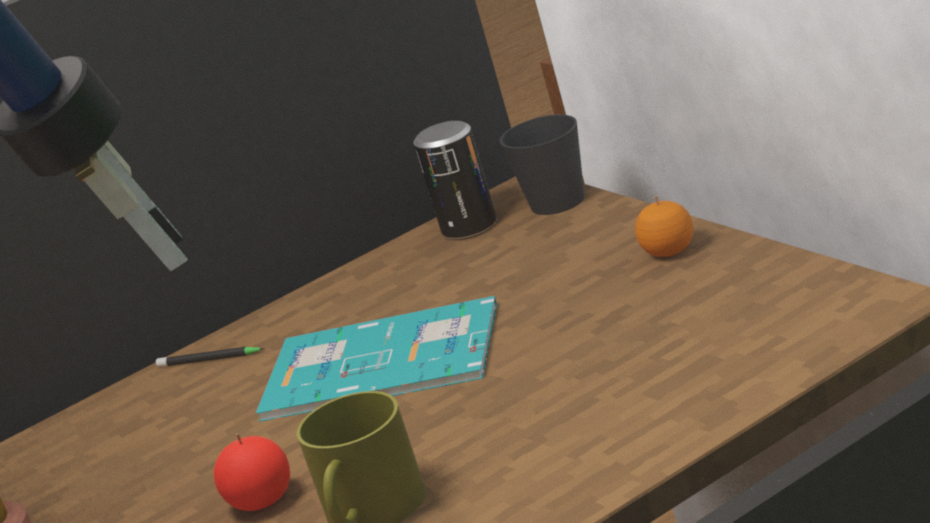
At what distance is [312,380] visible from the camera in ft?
6.014

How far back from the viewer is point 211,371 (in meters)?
1.945

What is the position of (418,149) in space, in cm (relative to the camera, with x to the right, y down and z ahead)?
(-5.2, -12.4, 204.5)

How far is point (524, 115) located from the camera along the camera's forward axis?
4844 millimetres

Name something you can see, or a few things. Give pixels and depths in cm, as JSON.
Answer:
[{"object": "pen", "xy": [206, 356], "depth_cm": 196.5}, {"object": "cup", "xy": [546, 162], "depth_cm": 203.5}]

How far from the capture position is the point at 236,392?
188.1 centimetres

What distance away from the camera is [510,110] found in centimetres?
490.9

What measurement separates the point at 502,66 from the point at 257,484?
3.738 m

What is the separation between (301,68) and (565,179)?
32.3 cm

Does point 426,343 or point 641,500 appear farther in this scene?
point 426,343

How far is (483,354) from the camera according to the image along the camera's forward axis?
1.794 m

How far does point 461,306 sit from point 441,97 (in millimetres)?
375

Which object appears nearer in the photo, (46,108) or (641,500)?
(46,108)

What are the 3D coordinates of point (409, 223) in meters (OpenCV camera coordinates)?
(-0.066, -0.046, 2.193)

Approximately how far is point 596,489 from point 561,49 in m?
0.793

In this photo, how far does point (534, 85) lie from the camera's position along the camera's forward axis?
16.540 ft

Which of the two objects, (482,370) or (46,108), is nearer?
(46,108)

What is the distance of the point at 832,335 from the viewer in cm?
165.1
